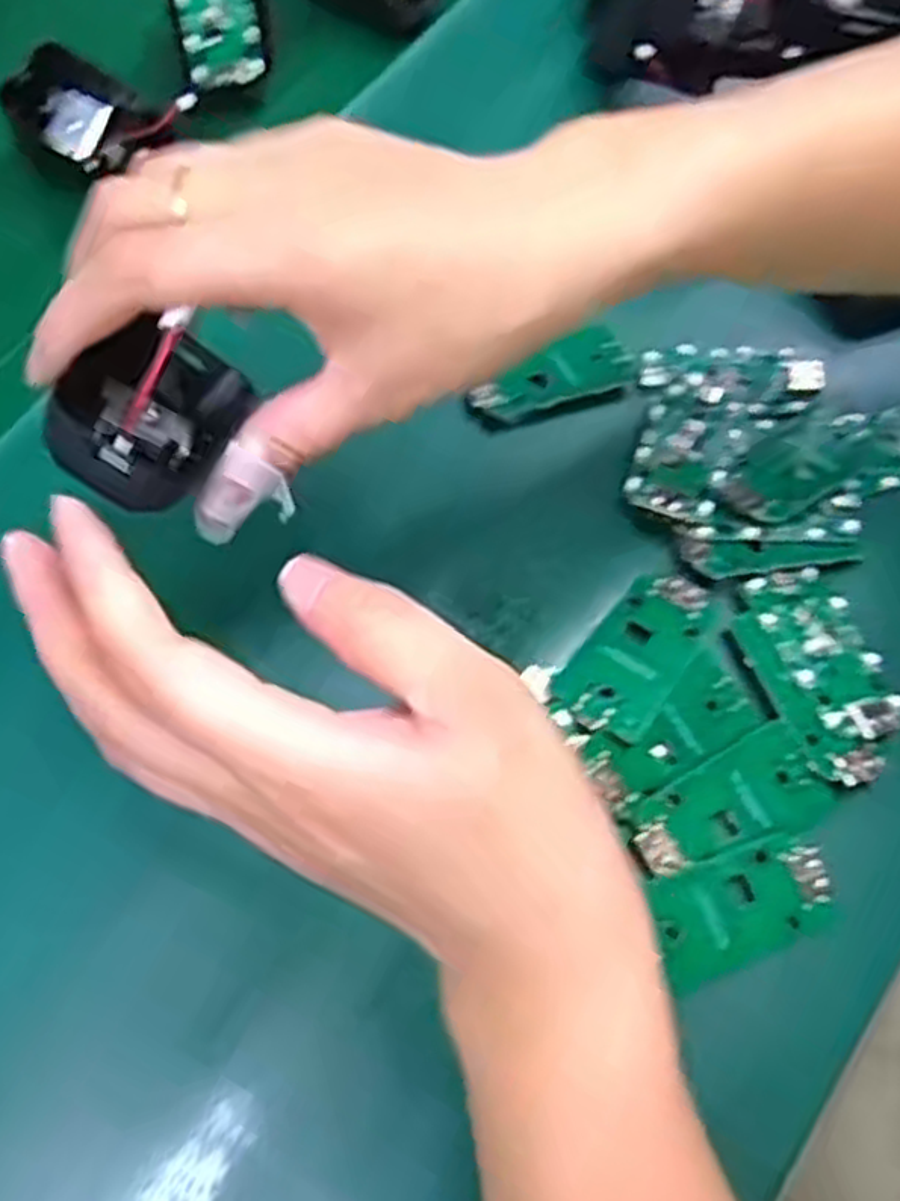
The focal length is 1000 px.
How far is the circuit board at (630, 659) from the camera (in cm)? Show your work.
Edges: (683, 578), (584, 727)
Real size ≈ 5.9 cm
Size in pixels = √((683 - 584)² + (727 - 578)²) = 179 px
Depth = focal length · real size / size in pixels = 1000 · 5.9 / 179 = 33.0 cm
